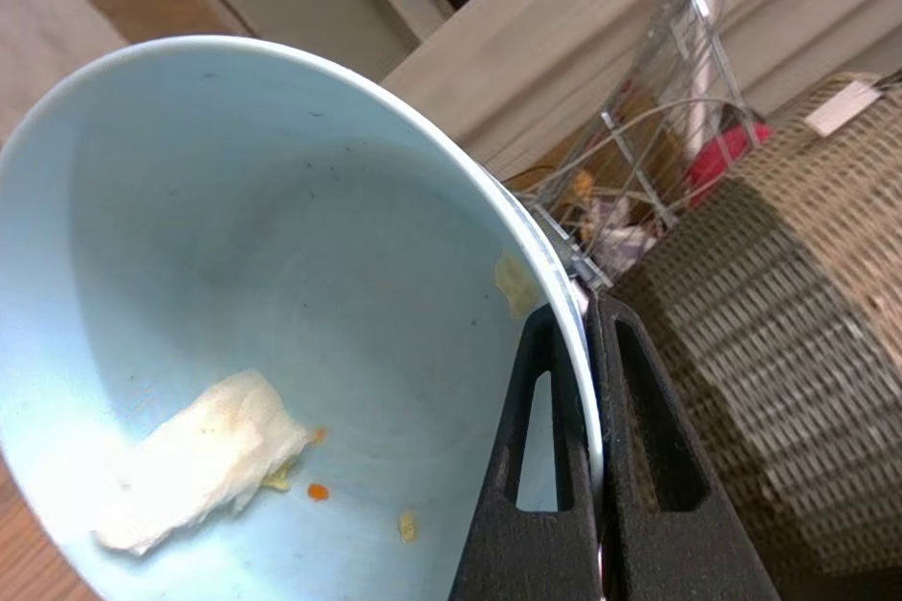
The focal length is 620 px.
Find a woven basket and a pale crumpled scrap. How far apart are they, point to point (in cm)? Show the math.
Woven basket: pixel (854, 340), depth ≈ 45.2 cm
Pale crumpled scrap: pixel (198, 459), depth ≈ 13.7 cm
Offset in the image plane ≈ 31.6 cm
Depth offset = 45.2 - 13.7 = 31.5 cm
Total distance = √(offset in the image plane² + depth offset²) = √(31.6² + 31.5²) = 44.6 cm
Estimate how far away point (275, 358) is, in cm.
15.4
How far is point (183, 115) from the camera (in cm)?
10.3
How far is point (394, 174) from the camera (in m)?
0.123
